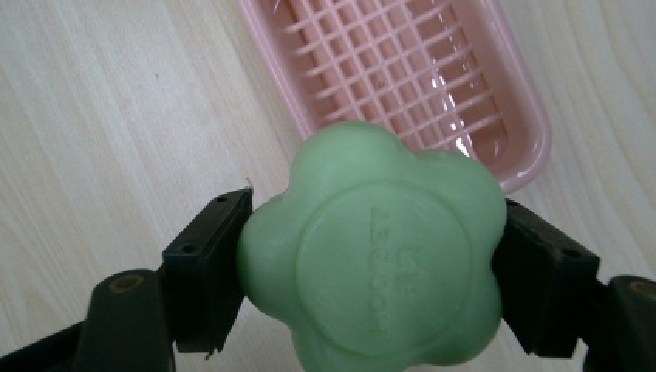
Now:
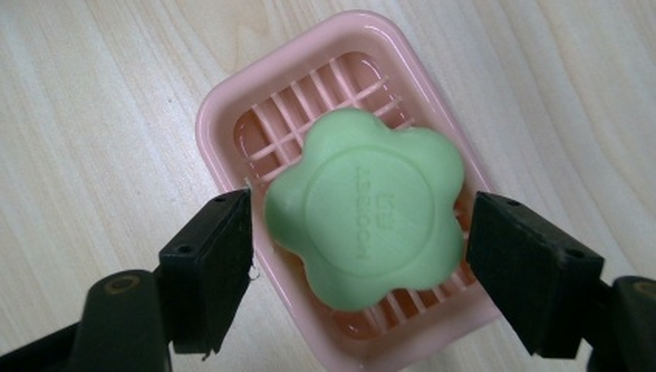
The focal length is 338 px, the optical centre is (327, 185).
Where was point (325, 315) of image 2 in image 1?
hidden
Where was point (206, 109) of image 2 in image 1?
out of view
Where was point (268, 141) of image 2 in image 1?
[297, 18]
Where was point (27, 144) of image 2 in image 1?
[36, 18]
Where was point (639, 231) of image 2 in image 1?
[646, 133]
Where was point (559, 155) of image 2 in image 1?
[576, 56]
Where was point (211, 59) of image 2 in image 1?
out of view
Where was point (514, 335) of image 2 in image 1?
hidden
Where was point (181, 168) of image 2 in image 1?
[202, 51]
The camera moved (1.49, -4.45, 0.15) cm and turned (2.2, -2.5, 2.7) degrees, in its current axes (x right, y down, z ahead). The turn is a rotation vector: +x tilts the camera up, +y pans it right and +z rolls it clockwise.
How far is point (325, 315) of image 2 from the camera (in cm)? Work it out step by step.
Match in image 1: hidden, so can't triangulate
Estimated depth ≈ 12.5 cm
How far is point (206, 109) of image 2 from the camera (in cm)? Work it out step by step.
Match in image 1: out of view, so can't triangulate
Estimated depth ≈ 12.1 cm
